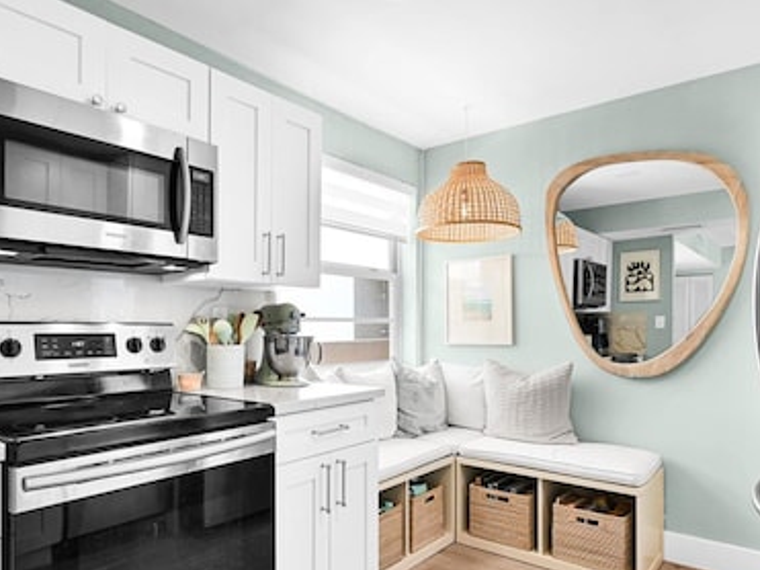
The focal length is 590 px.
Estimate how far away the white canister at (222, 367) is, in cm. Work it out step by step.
Endpoints: (224, 344), (224, 390)
Actual size ≈ 18.8 cm
Size in pixels = 390 − 344 = 46 px
Distance from the camera = focal length × actual size ÷ size in pixels = 590 × 18.8 ÷ 46 = 241.1 cm
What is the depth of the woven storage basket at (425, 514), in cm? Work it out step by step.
Endpoints: (423, 483), (423, 548)
Actual size ≈ 34.1 cm
Size in pixels = 548 − 483 = 65 px
Distance from the camera = focal length × actual size ÷ size in pixels = 590 × 34.1 ÷ 65 = 309.5 cm
